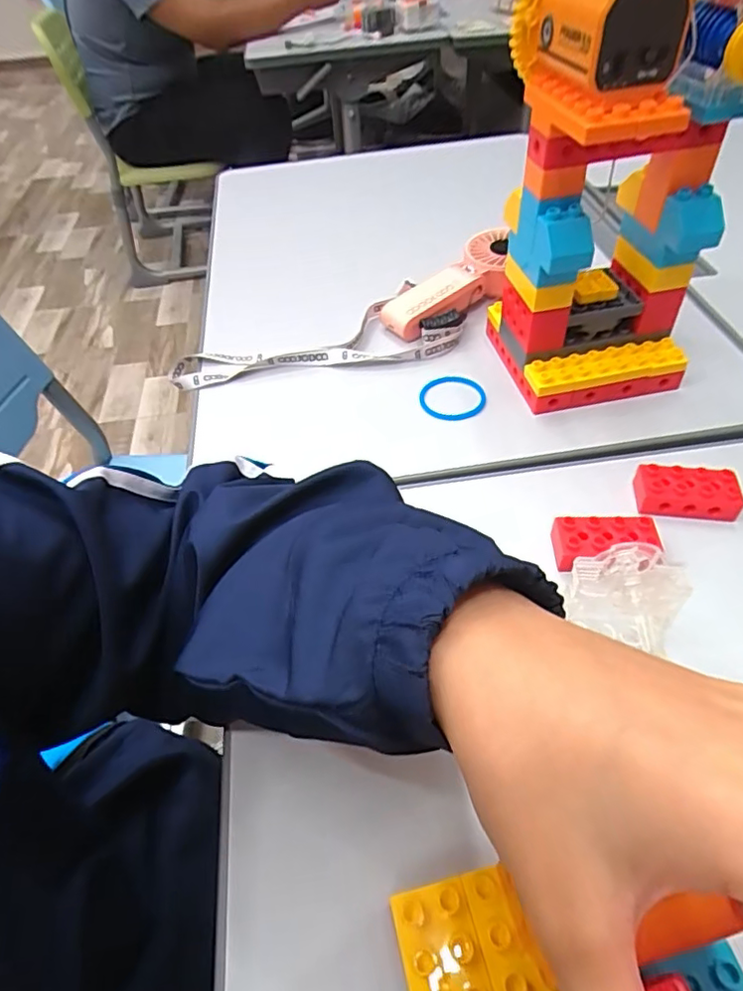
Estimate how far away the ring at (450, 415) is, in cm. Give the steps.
Opposite edges: (418, 398), (486, 398)
Actual size ≈ 5.8 cm
Size in the image = 486 − 418 = 68 px
Focal length ≈ 580 px
Depth = focal length × actual size / size in the image = 580 × 5.8 / 68 = 49.5 cm
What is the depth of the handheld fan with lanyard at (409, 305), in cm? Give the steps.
Opposite edges: (174, 385), (508, 246)
Actual size ≈ 34.1 cm
Size in the image = √((508 − 174)² + (385 − 246)²) = 362 px
Depth = focal length × actual size / size in the image = 580 × 34.1 / 362 = 54.6 cm
